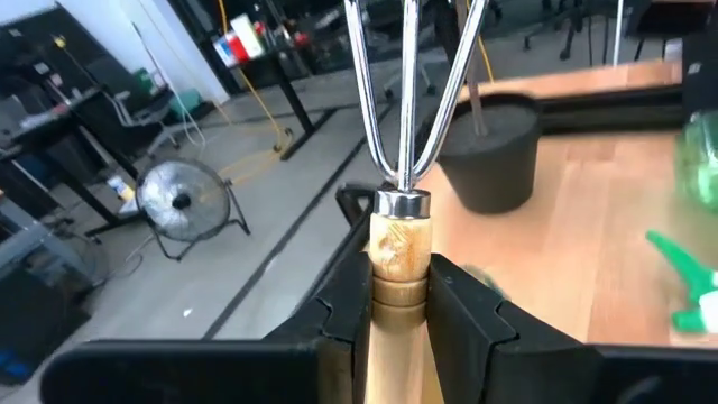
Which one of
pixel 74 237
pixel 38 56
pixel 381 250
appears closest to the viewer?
pixel 381 250

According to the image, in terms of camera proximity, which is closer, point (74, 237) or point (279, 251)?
point (279, 251)

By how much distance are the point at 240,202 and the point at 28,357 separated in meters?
1.391

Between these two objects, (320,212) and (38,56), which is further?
(38,56)

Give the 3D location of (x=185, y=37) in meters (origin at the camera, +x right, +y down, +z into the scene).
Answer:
(-2.084, -1.980, 4.246)

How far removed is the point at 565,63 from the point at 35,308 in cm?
345.6

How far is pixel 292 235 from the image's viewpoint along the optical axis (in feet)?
6.547

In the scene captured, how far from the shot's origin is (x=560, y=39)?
100.55 inches

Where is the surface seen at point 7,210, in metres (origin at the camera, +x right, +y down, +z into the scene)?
(-2.068, 0.029, 2.095)

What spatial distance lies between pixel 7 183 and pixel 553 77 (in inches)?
145.18

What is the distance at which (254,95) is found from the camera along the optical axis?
14.775 feet

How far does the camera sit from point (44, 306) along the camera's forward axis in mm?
2031

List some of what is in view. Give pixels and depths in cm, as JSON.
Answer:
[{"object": "floor fan", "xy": [177, 202], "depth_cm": 207.7}, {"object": "rake", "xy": [401, 240], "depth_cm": 9.3}]

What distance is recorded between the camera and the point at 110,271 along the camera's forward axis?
2504 millimetres

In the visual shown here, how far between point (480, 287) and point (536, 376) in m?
0.030

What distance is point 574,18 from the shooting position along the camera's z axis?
8.445 feet

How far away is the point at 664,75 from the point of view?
0.455 meters

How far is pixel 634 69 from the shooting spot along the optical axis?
49.6 centimetres
